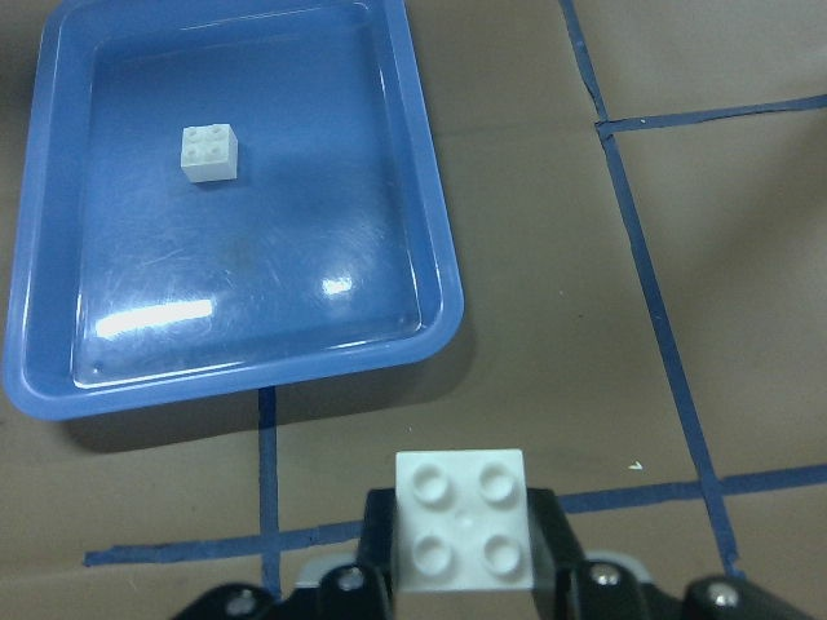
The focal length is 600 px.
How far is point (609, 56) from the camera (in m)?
0.446
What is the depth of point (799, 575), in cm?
29.9
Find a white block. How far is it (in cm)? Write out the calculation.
Location: (460, 500)
Edges: (397, 521), (527, 519)
Apparent size = sqrt((527 - 397)^2 + (521 - 519)^2) = 130 px
Real size: about 3.2 cm
Depth = focal length * real size / apparent size = 600 * 3.2 / 130 = 14.8 cm
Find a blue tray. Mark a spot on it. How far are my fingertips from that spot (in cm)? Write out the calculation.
Where the fingertips would meet: pixel (461, 530), depth: about 16.0 cm
Blue tray: pixel (162, 289), depth: about 38.3 cm
Forward = object depth - fingertip depth = 38.3 - 16.0 = 22.3 cm
Right of the fingertips: about -17.7 cm
Down from the fingertips: about -7.0 cm
Total distance = sqrt(forward^2 + right^2 + down^2) = sqrt(22.3^2 + (-17.7)^2 + (-7.0)^2) = 29.3 cm
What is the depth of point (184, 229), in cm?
40.1
